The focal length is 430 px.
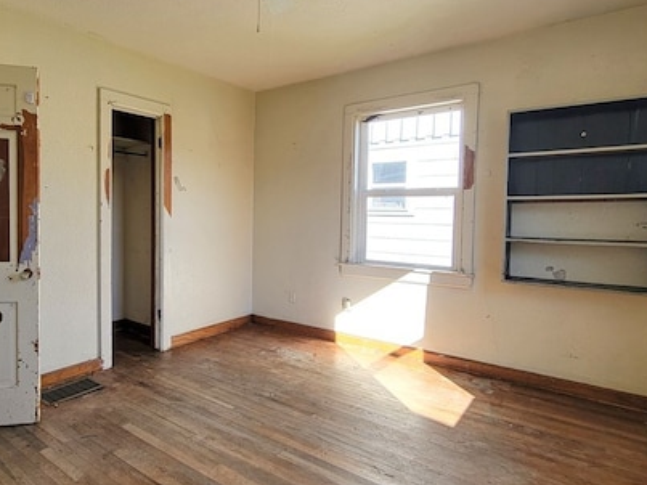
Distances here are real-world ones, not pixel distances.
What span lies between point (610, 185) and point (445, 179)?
3.52ft

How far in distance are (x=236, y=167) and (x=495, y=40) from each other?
2.53m

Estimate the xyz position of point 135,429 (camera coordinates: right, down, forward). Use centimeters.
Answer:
(-111, 110, 239)

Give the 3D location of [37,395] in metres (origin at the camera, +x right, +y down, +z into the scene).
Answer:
(-1.72, 0.92, 2.34)

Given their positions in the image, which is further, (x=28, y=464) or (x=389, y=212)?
(x=389, y=212)

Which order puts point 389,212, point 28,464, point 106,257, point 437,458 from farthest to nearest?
1. point 389,212
2. point 106,257
3. point 437,458
4. point 28,464

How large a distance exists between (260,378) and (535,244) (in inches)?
89.5

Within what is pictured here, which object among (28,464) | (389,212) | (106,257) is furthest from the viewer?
(389,212)

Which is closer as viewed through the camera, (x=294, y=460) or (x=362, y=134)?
(x=294, y=460)

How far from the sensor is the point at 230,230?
4431mm

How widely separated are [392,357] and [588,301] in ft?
4.90

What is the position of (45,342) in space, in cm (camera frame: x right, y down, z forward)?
(-197, 71, 277)

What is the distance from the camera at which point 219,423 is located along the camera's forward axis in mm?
2566

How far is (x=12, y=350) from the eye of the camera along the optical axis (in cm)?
228

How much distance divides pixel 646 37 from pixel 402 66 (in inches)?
62.2

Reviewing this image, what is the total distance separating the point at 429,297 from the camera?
12.5 feet

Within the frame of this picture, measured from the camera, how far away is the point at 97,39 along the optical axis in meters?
2.99

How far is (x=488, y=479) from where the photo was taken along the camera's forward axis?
2.26 metres

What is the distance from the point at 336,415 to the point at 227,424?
699 mm

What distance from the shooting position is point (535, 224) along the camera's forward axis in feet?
11.2

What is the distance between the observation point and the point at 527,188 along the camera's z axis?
133 inches

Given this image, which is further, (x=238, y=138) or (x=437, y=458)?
(x=238, y=138)

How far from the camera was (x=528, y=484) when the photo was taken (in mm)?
2252
